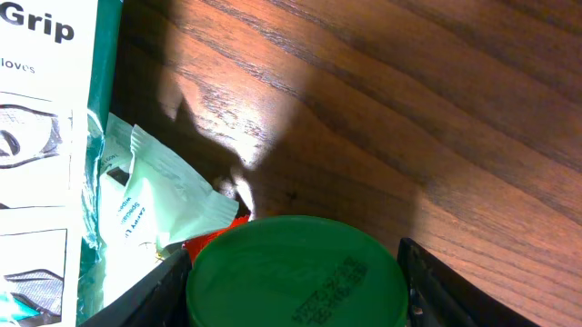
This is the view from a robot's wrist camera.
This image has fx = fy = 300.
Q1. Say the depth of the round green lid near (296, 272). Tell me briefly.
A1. Close to 8.4 cm.

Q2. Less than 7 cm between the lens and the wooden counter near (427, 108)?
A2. Nope.

